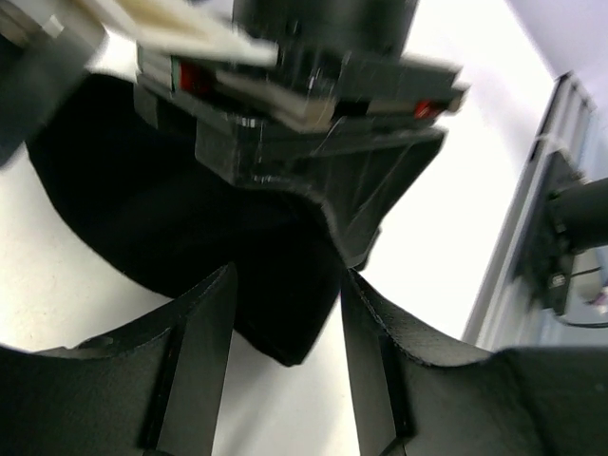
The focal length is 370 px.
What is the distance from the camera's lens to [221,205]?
18.8cm

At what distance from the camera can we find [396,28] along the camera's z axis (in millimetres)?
107

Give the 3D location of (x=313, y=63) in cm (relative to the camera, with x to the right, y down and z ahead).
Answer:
(0.2, -3.6, 8.0)

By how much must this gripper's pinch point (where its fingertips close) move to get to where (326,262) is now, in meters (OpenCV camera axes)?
(0.019, 0.000, 0.055)

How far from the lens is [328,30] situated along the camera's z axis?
0.100 m

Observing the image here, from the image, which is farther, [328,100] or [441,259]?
[441,259]

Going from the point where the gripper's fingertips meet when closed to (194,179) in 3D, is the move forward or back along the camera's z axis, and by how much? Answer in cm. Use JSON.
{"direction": "forward", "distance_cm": 3.3}

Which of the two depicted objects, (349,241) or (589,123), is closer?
(349,241)

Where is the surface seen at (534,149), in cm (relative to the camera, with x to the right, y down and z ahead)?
(26.2, -9.1, 41.6)

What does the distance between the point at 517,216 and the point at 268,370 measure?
11.45 inches

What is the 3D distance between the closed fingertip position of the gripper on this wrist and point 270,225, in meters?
0.055

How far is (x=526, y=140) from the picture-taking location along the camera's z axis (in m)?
0.410

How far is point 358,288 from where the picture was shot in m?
0.116

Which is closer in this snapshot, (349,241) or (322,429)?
(349,241)

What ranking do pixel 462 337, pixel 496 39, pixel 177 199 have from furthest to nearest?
pixel 496 39 → pixel 462 337 → pixel 177 199

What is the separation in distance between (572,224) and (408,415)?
38.0cm

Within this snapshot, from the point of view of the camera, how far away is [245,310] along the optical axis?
18.1 centimetres

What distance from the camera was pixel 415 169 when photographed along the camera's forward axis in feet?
0.527

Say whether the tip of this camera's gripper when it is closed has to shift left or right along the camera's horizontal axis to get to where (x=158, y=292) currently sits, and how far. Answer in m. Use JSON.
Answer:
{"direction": "left", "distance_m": 0.059}

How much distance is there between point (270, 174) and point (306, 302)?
116 mm

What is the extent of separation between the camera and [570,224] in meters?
0.352

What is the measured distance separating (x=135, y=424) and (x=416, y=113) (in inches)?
4.77

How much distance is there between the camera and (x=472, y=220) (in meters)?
0.312

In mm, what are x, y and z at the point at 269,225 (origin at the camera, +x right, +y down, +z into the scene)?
(-18, -3, 199)

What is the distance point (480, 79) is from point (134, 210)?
0.373m

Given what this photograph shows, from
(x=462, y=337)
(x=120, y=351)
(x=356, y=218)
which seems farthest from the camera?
(x=462, y=337)

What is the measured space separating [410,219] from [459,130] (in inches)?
4.91
